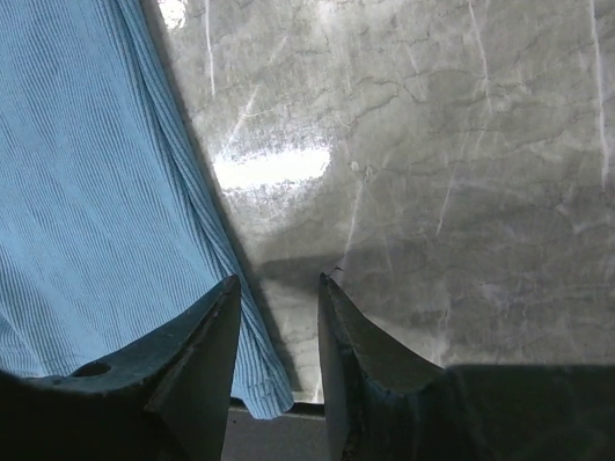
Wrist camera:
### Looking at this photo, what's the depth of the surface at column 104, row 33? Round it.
Seen from the camera, the surface at column 104, row 33 lies at a depth of 14cm.

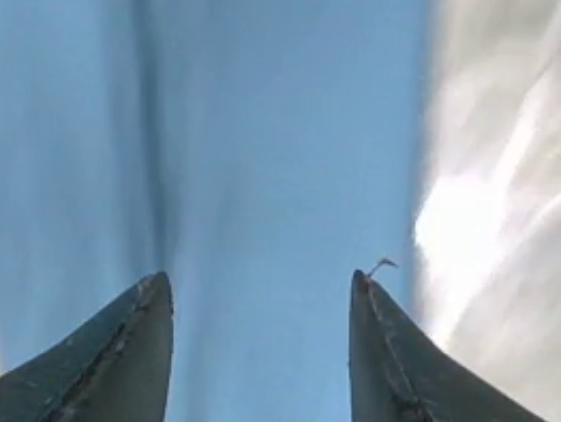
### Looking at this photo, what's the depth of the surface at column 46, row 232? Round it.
Seen from the camera, the surface at column 46, row 232 lies at a depth of 33cm.

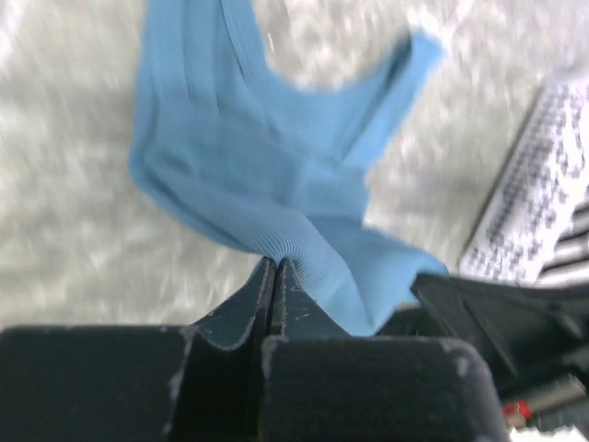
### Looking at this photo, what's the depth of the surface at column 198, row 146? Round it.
Seen from the camera, the surface at column 198, row 146 lies at a depth of 24cm.

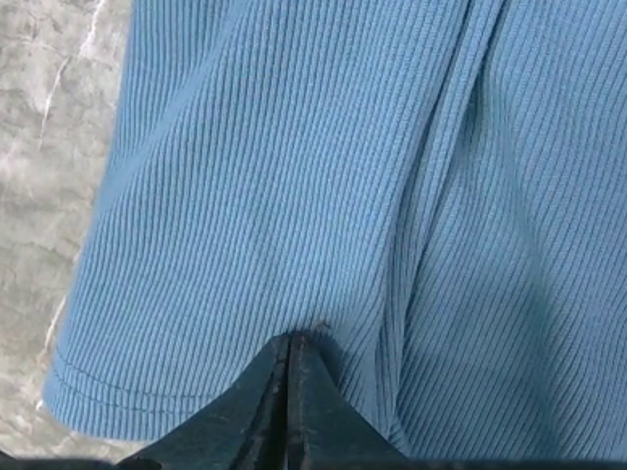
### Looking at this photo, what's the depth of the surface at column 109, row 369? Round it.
Seen from the camera, the surface at column 109, row 369 lies at a depth of 16cm.

